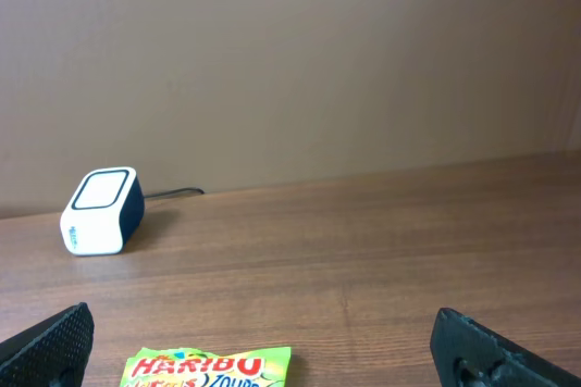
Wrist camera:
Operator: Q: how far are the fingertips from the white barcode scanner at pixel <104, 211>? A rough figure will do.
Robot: 0.44 meters
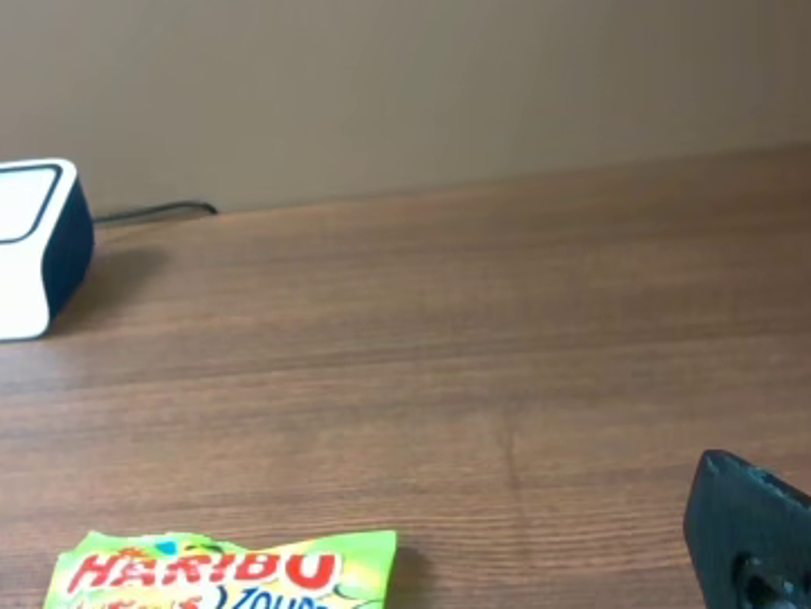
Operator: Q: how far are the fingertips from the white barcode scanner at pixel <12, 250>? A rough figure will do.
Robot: 0.44 meters
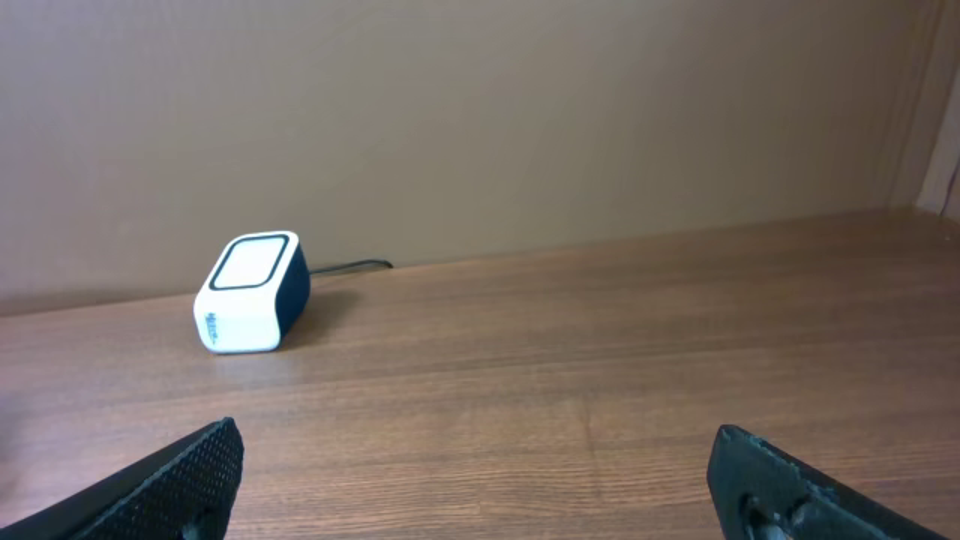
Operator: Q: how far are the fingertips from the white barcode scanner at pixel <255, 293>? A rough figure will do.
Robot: 0.44 meters
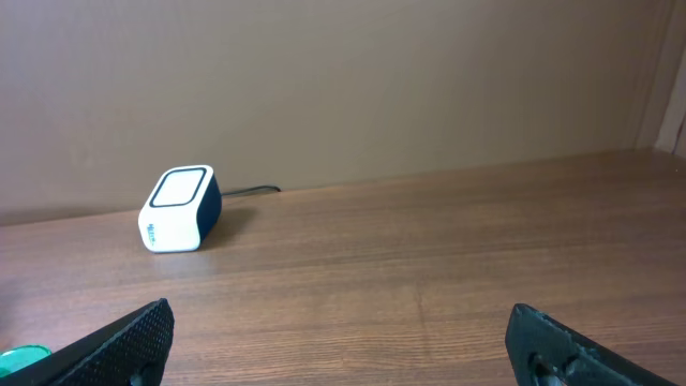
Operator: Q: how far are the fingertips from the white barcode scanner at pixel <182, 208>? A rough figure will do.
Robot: 0.44 meters
